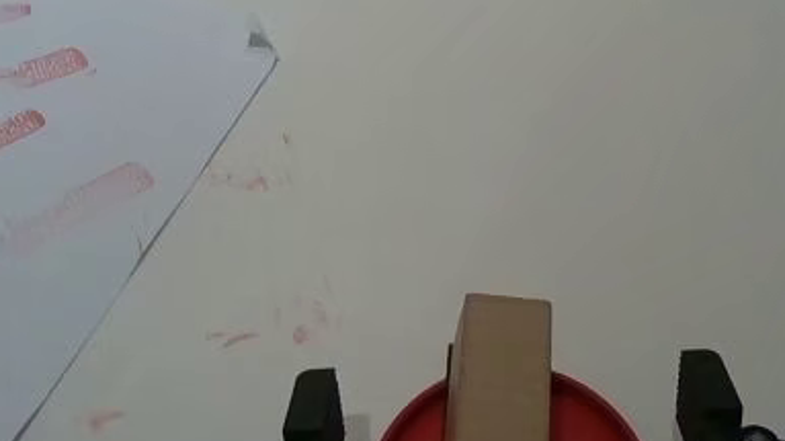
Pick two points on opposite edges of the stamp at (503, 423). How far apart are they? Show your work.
Physical size ≈ 2.2 cm
Edge pixels: (445, 422), (549, 425)
Apparent size = √((549 − 445)² + (425 − 422)²) = 104 px
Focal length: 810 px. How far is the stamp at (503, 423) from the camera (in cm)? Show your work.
Depth = focal length × physical size ÷ apparent size = 810 × 2.2 ÷ 104 = 17.1 cm
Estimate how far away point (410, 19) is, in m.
0.29
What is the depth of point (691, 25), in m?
0.30
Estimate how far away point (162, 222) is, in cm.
23.8
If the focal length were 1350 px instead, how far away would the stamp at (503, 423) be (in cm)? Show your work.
Depth = focal length × physical size ÷ apparent size = 1350 × 2.2 ÷ 104 = 28.6 cm
